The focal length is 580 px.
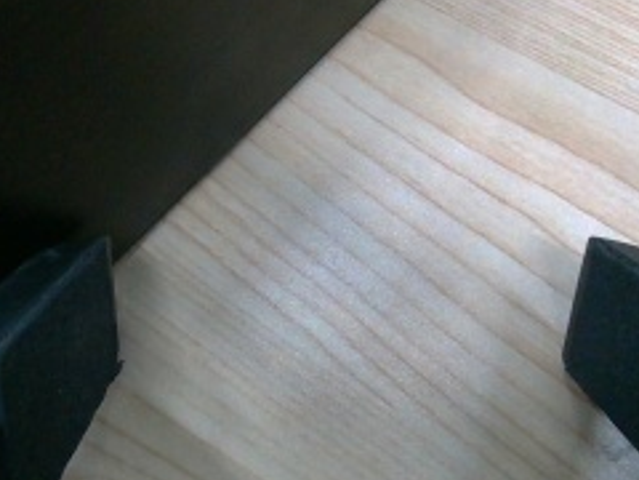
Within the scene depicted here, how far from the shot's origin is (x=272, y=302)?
10.6 cm

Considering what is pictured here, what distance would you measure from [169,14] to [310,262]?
0.165 ft

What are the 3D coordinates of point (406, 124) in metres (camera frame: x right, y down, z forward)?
(0.018, -0.025, 0.127)

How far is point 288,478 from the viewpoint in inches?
3.61

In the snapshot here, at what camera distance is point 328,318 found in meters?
0.105

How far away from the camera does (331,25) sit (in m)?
0.127

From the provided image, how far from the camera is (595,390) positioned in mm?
88

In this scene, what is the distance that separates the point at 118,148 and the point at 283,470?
0.057m

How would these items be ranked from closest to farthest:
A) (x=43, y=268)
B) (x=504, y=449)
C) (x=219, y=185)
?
(x=43, y=268), (x=504, y=449), (x=219, y=185)

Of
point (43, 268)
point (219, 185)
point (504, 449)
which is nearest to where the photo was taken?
point (43, 268)

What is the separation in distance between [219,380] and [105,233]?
0.032 m

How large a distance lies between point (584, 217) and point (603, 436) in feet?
0.138

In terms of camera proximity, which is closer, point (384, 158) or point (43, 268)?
point (43, 268)

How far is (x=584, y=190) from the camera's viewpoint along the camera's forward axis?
120mm

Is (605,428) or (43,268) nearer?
(43,268)

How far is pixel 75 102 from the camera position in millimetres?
74

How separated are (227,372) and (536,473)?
0.053 m

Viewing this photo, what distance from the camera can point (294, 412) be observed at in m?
0.097

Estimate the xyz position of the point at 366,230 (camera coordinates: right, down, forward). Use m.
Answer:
(0.009, -0.002, 0.114)

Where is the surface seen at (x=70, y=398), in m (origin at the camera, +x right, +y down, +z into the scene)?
(-0.031, 0.020, 0.071)

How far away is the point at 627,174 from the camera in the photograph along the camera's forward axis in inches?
4.82
